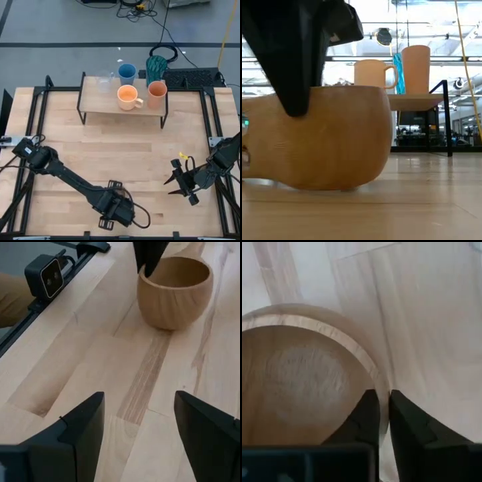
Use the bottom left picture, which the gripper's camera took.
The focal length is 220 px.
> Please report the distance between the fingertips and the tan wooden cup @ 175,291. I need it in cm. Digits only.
18.3
